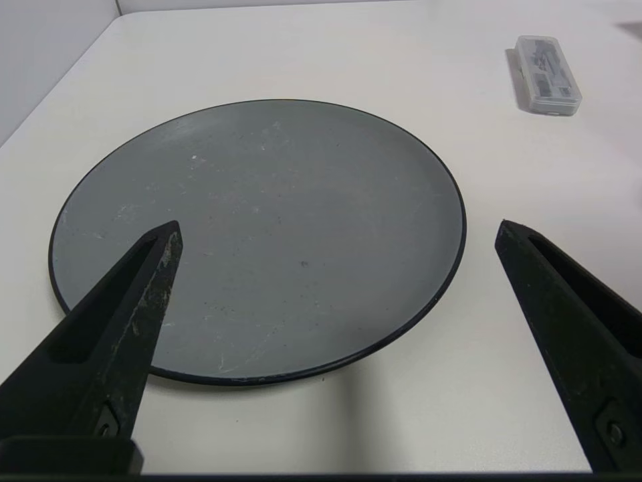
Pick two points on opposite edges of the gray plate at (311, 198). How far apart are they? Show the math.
Real size ≈ 21.3 cm
Edges: (50, 272), (464, 212)
Apparent size = sqrt((464 - 50)^2 + (272 - 212)^2) = 418 px
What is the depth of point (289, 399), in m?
0.186
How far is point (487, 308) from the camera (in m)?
0.213
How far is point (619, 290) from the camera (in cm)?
21.8
